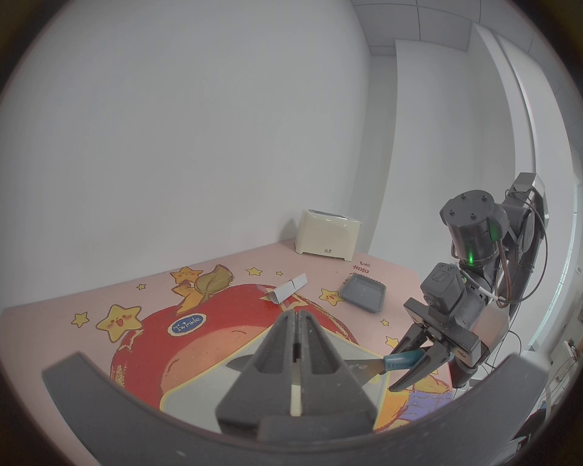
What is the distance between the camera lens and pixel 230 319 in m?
0.233

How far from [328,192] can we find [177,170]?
2.764 ft

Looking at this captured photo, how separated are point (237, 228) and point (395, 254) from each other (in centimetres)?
133.3

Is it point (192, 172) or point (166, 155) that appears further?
point (192, 172)

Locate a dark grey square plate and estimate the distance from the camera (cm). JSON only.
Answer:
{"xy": [362, 292], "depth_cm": 38.1}

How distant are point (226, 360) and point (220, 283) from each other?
18.3cm

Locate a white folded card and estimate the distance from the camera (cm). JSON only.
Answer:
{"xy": [288, 288], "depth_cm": 32.7}

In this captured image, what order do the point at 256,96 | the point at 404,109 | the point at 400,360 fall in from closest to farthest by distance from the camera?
the point at 400,360, the point at 256,96, the point at 404,109

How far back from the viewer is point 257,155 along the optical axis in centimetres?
43.9

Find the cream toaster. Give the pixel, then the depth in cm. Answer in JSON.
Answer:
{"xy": [328, 234], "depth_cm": 56.6}

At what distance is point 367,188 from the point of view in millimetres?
1408

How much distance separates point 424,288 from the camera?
0.127 m

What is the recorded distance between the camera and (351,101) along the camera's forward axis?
2.976ft

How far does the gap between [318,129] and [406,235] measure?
1.101 metres

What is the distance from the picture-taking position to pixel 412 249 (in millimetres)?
1146

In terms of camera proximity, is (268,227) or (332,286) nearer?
(332,286)

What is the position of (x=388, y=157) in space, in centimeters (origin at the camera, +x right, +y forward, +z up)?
(83.0, 114.1, 64.4)

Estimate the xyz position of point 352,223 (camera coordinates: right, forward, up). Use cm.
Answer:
(22.7, 56.3, 3.2)

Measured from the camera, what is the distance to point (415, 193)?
105.7 centimetres

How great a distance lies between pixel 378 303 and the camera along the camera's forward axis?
1.110ft
